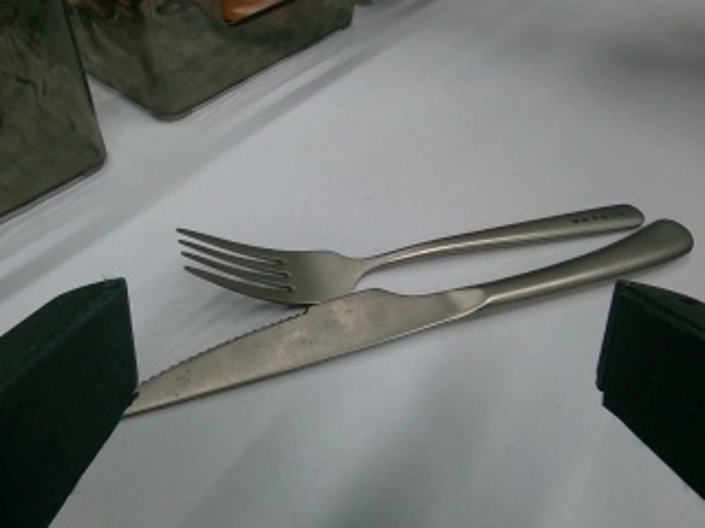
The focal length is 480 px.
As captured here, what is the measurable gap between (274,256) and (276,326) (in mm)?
27

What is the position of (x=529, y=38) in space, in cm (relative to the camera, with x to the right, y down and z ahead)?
(11.6, -14.9, 32.1)

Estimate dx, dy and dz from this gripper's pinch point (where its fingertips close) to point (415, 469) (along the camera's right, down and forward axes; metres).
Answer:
(0.014, 0.049, 0.019)

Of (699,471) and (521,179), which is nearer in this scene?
(699,471)

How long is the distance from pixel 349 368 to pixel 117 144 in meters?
0.14

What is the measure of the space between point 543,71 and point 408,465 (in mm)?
255

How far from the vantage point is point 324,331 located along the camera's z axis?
15.5 centimetres

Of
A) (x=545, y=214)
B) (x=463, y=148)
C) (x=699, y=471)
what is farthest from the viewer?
(x=463, y=148)

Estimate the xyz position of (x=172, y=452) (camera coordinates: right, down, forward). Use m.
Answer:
(-0.049, 0.051, 0.126)

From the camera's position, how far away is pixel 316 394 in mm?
143

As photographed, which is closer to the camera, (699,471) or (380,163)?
(699,471)

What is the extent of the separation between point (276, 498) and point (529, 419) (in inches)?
3.10

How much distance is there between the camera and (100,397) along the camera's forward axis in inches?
2.94

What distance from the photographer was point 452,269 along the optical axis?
181 millimetres

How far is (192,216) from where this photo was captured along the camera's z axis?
0.596 feet

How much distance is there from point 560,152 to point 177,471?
0.22 meters

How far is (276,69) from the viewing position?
0.26 meters

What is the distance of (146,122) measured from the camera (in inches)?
8.38

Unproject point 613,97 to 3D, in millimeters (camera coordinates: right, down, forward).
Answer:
(150, -96, 283)

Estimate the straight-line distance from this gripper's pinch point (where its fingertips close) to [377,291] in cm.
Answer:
5.4

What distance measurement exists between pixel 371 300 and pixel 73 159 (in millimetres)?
125

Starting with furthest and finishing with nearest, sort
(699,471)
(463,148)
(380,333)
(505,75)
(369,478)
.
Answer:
(505,75) → (463,148) → (380,333) → (369,478) → (699,471)

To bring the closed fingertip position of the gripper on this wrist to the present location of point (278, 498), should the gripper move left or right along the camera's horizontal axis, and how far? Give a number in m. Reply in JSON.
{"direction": "left", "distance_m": 0.022}

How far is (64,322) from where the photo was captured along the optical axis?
68mm

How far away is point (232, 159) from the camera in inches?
8.09

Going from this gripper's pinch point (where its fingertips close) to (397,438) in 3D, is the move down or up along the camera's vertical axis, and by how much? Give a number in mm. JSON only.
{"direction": "down", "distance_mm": 43}
